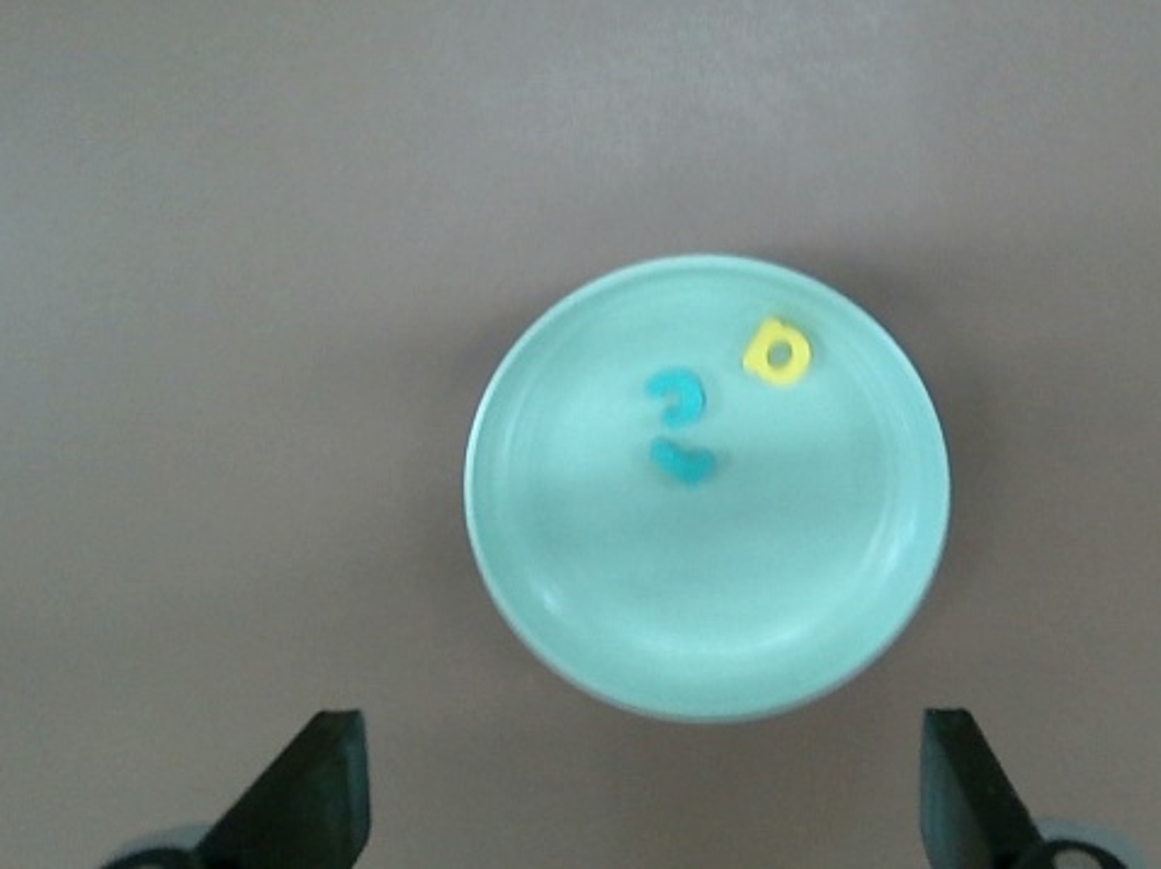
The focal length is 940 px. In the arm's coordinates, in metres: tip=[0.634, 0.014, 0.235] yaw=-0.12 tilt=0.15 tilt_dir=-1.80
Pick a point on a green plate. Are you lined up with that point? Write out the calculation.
Green plate: at (822, 559)
Spot straight below the gripper: (690, 395)
Gap right in the image: about 0.055 m
Gap up in the image: about -0.073 m
Image right, in the arm's axes = (cos(yaw), sin(yaw)) = (cos(-0.12), sin(-0.12)) = (0.993, -0.120)
Image up, in the arm's axes = (-sin(yaw), cos(yaw)) = (0.120, 0.993)
Move = gap right * image right + gap up * image up = 0.055 * (0.993, -0.120) + (-0.073) * (0.120, 0.993) = (0.046, -0.079) m
Goal = tip + move = (0.634, 0.014) + (0.046, -0.079) = (0.680, -0.065) m
Length of the move = sqrt(0.046^2 + (-0.079)^2) = 0.091 m
Lined up (within 0.02 m)? 0.091 >= 0.02, so no
